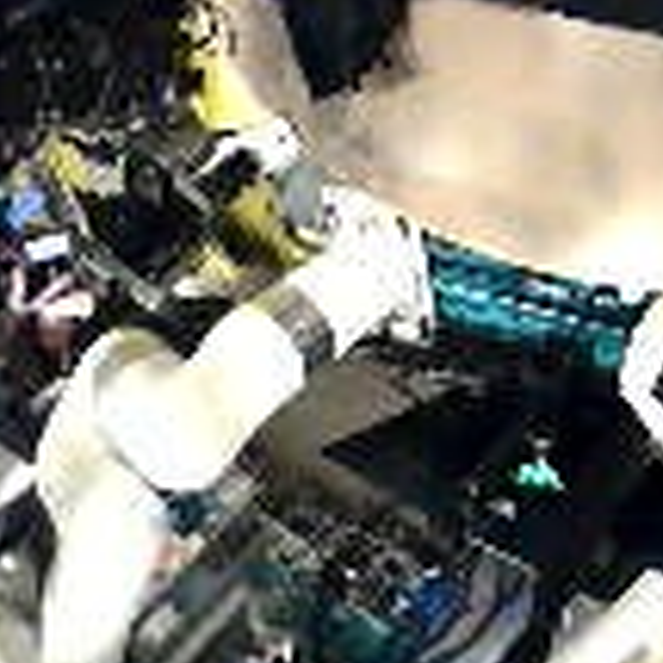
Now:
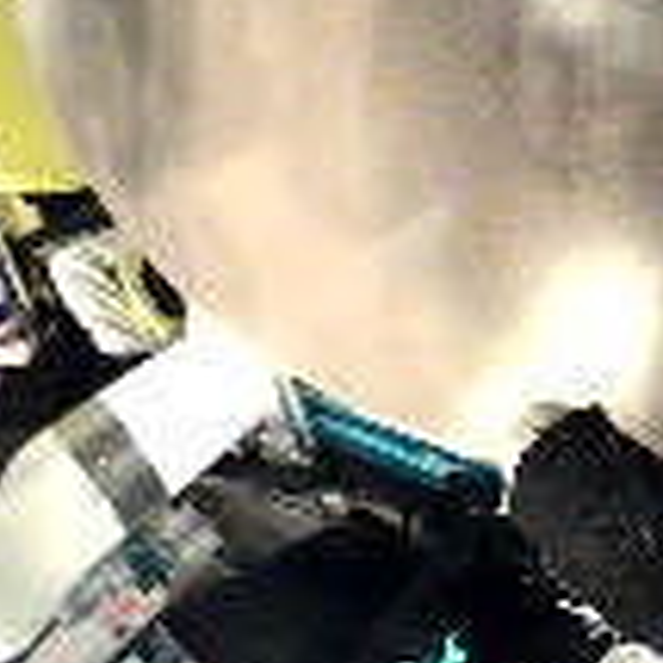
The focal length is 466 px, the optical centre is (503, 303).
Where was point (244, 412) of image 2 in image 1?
[390, 297]
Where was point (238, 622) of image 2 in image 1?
[383, 453]
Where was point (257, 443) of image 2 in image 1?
[387, 328]
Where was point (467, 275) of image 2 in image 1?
[602, 174]
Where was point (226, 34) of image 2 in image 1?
[459, 36]
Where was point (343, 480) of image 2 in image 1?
[453, 357]
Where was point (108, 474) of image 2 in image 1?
[299, 331]
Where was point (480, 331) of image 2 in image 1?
[605, 204]
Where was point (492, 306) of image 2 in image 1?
[614, 190]
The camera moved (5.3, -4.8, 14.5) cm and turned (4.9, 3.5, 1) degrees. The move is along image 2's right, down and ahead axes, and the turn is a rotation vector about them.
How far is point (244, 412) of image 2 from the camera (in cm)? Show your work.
Match in image 1: (390, 297)
Lens distortion: too large to triangulate
Estimated depth: about 33.0 cm
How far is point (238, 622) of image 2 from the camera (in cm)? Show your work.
Match in image 1: (383, 453)
Lens distortion: too large to triangulate
Estimated depth: about 26.8 cm
